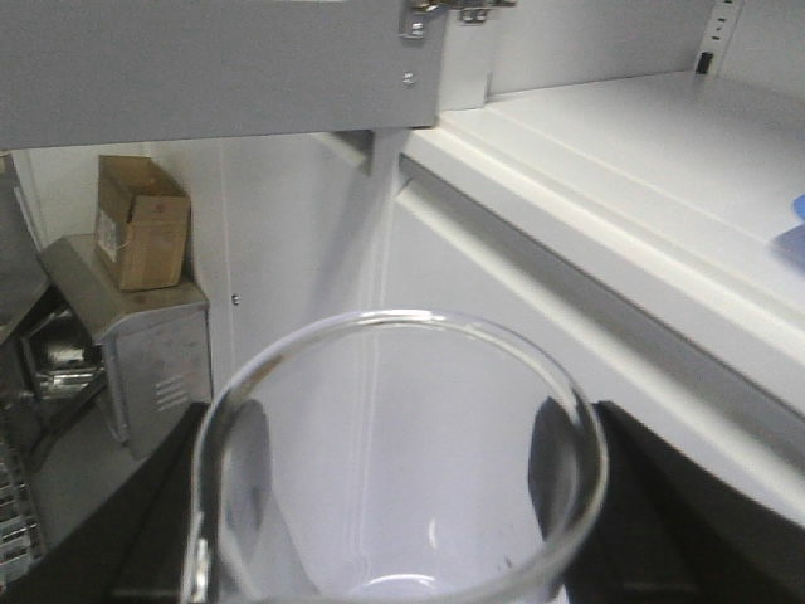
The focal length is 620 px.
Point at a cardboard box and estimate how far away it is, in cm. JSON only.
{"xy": [144, 208], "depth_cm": 119.2}
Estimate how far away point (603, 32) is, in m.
0.64
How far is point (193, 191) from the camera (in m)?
1.17
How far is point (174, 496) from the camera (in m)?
0.09
